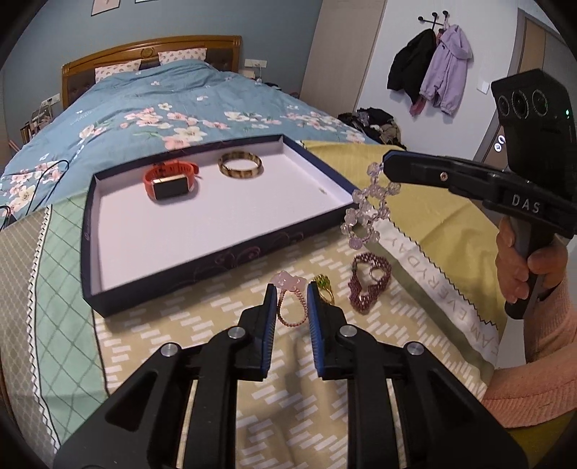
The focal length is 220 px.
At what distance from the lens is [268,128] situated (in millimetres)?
647

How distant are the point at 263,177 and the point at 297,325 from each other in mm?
199

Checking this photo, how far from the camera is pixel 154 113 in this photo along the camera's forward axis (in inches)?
22.38

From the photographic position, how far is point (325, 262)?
0.681 feet

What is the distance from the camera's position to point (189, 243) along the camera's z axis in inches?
7.42

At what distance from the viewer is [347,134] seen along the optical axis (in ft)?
2.559

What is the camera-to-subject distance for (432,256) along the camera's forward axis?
0.243m

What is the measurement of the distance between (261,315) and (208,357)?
0.107 ft

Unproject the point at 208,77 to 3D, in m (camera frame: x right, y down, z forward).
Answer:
(-0.618, -1.164, 1.277)

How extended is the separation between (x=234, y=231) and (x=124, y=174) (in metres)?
0.173

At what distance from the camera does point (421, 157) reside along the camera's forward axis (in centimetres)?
11.5

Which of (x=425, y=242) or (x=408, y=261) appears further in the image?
(x=425, y=242)

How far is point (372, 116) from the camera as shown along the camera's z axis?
1475 millimetres

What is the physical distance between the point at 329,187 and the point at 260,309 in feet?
0.755

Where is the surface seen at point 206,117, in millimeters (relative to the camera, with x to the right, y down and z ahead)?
(-302, -414, 682)

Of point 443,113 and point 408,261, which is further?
point 443,113

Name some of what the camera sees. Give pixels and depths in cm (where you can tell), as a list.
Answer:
- clear pale-purple bead bracelet (368, 209)
- green-stone gold ring (323, 287)
- blue floral duvet (201, 108): 74.7 cm
- gold bangle (240, 165)
- pink bead bracelet (292, 303)
- maroon bead bracelet (368, 281)

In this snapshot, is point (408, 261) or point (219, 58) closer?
point (408, 261)
